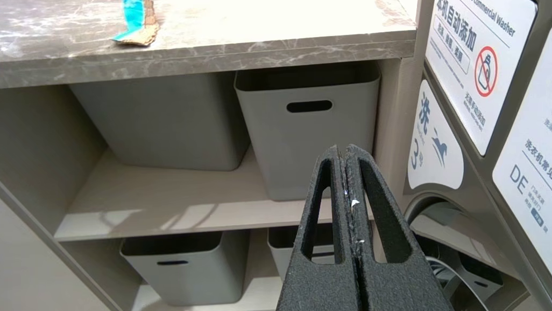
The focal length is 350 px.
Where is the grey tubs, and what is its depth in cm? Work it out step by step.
Position in the image: (308, 130)
Edges: (249, 137), (375, 127)
Size in pixels = √((375 - 249)² + (137 - 127)²) = 126 px
Physical size ≈ 23.5 cm
Depth = focal length · physical size / size in pixels = 350 · 23.5 / 126 = 65.3 cm
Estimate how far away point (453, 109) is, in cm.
28.9
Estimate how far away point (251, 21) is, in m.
0.479
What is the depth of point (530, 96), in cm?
18.8
